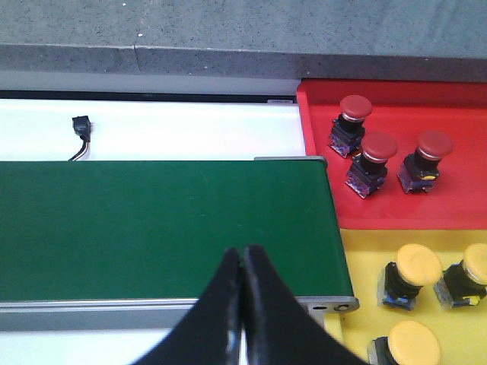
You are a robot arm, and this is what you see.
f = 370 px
**Which is safer from a crop that removes the bottom part of the photo, the yellow button at pixel [413, 344] or the red button at pixel [379, 147]? Return JSON.**
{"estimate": "the red button"}

**To set a cup down as far from the red button at pixel [379, 147] as possible, which side of the image should it go on, left or right? Return JSON.**
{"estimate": "left"}

**If you slide a sheet of paper up over the printed photo from its bottom edge, which of the red button at pixel [379, 147] or the yellow button at pixel [413, 344] gets hidden first? Return JSON.**
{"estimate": "the yellow button"}

